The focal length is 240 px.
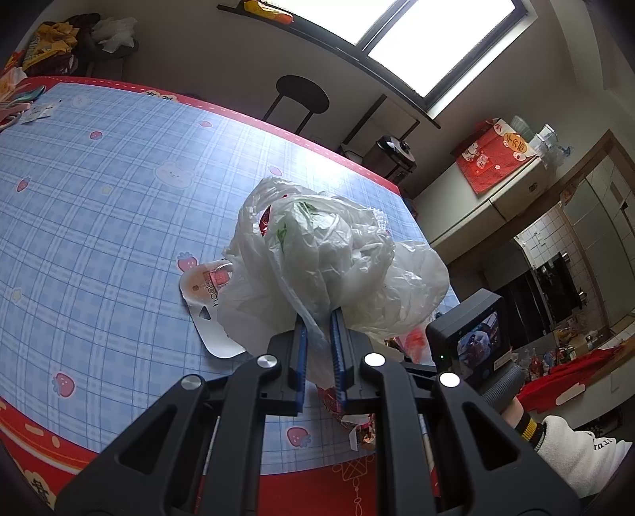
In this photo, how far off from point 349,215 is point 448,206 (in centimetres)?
177.5

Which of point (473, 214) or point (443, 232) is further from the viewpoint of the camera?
point (443, 232)

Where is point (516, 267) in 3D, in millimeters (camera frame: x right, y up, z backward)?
(2689, -175, -2504)

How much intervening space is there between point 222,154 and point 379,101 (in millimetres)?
1254

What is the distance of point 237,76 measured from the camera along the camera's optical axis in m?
0.95

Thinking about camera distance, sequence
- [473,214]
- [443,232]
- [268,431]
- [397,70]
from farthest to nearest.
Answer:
[443,232], [473,214], [397,70], [268,431]

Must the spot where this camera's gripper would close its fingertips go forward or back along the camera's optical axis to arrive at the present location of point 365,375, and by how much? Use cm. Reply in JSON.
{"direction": "back", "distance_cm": 5.8}

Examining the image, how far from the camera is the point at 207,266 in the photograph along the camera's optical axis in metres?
0.26

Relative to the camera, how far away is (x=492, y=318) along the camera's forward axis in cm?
17.7

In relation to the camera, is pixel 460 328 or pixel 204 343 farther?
pixel 204 343

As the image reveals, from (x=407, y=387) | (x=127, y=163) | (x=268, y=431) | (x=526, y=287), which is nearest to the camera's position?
(x=407, y=387)

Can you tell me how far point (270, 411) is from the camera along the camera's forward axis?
6.4 centimetres

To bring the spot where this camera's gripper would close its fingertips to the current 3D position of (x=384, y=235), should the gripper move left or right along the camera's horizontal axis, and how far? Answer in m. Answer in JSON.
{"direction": "right", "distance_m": 0.038}

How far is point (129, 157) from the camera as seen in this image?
26.9cm

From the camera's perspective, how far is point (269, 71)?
3.190ft

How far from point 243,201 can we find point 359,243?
271mm

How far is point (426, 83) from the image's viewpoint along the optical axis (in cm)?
129.6

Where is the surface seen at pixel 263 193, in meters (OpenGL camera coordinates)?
(-0.034, 0.039, -0.149)

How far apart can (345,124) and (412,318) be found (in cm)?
149.7

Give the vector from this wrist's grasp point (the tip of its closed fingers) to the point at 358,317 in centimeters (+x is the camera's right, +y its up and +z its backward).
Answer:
(2.3, 0.0, -0.3)

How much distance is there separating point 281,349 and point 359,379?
0.105 ft

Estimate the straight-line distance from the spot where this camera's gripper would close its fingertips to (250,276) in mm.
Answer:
44

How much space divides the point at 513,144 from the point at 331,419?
1.85 m

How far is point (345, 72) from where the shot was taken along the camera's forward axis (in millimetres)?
1050

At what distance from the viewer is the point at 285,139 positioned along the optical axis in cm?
51.6

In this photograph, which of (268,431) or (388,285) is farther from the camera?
(268,431)

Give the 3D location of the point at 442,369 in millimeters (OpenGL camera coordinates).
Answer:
(107, -99, -174)
